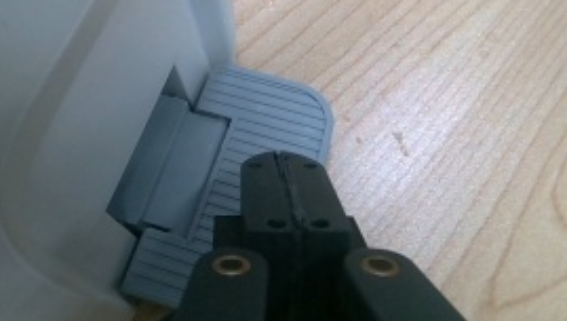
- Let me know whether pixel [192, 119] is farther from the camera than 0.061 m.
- yes
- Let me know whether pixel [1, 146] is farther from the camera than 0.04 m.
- yes
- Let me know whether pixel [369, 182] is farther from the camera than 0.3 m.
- no
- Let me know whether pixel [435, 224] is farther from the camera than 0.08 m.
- yes
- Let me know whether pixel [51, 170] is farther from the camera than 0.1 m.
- no
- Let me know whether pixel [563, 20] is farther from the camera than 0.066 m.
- yes
